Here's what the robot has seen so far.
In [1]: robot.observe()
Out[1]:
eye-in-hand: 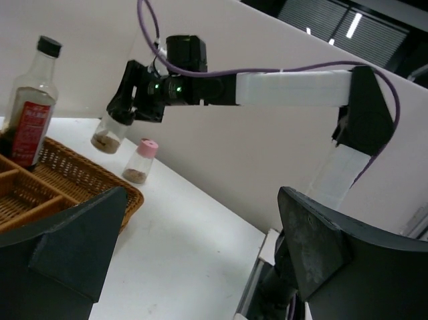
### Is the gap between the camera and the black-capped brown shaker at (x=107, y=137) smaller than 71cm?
yes

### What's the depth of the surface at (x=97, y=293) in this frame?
Its depth is about 11.5cm.

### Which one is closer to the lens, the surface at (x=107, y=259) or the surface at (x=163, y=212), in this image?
The surface at (x=107, y=259), by the look of it.

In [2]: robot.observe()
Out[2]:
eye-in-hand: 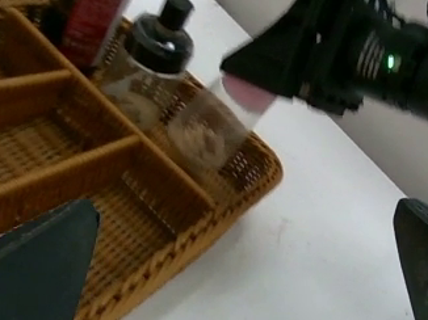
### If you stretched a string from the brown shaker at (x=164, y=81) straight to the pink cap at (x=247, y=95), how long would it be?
They're about 8.2cm apart.

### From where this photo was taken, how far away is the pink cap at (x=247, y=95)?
Estimated at 41.2cm.

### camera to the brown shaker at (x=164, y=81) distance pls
45.2cm from the camera.

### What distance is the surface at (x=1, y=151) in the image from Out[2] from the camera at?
I'd say 41.1cm.

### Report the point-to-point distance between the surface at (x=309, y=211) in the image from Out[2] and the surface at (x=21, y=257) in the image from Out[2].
Just about 48.7cm.

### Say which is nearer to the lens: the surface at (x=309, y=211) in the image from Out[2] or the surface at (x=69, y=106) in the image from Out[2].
The nearer one is the surface at (x=69, y=106) in the image from Out[2].

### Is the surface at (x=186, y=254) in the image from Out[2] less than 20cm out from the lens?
no

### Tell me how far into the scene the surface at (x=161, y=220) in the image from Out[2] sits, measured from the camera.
Its depth is about 43.9cm.

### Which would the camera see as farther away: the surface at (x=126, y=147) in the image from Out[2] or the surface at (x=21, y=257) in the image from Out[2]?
I think the surface at (x=126, y=147) in the image from Out[2].

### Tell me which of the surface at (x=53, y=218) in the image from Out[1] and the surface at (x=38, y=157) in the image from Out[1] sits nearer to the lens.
The nearer one is the surface at (x=53, y=218) in the image from Out[1].

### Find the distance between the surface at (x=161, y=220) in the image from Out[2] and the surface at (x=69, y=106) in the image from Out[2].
That's roughly 12.8cm.

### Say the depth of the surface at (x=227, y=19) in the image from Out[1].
Somewhere near 76.0cm.

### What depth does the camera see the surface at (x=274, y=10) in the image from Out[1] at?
I'd say 340.0cm.

